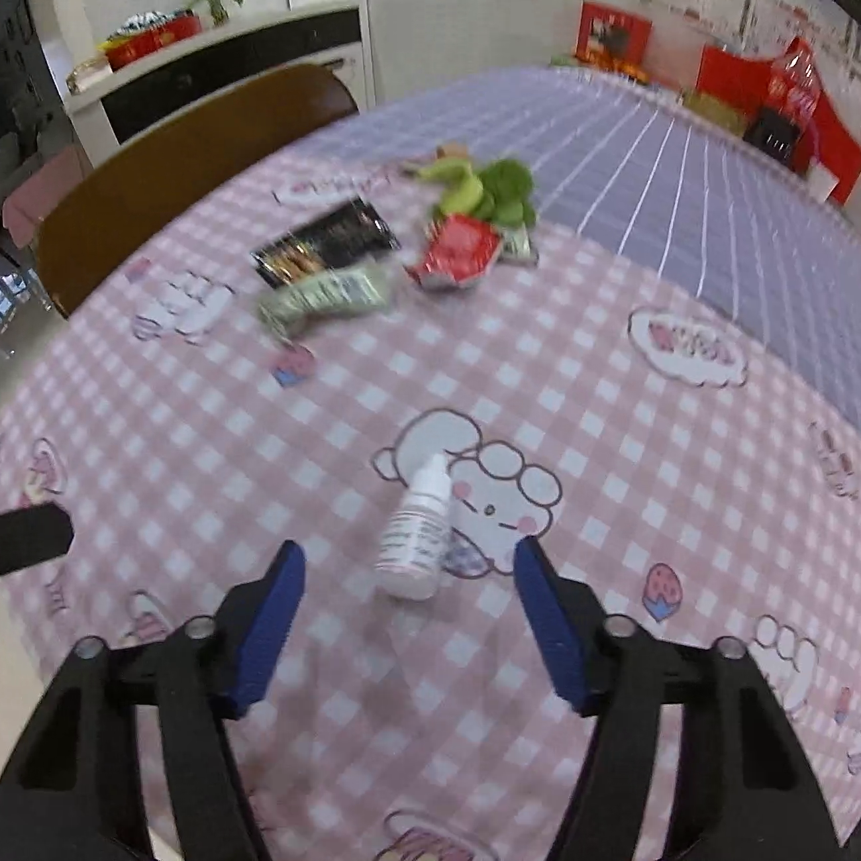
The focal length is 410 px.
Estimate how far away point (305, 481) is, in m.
0.17
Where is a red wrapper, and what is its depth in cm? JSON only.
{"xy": [457, 255], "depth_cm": 21.0}
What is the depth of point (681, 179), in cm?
29.1
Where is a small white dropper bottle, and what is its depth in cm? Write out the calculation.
Pixel: (418, 530)
Endpoints: (391, 516), (451, 532)
Size in the image = sqrt((451 - 391)^2 + (532 - 516)^2) = 62 px
Actual size ≈ 2.3 cm
Depth = focal length * actual size / size in the image = 410 * 2.3 / 62 = 15.2 cm
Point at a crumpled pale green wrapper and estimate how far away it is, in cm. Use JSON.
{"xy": [325, 299], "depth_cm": 20.6}
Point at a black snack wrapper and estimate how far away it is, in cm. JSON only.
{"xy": [328, 242], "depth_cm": 22.0}
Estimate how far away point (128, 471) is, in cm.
17.4
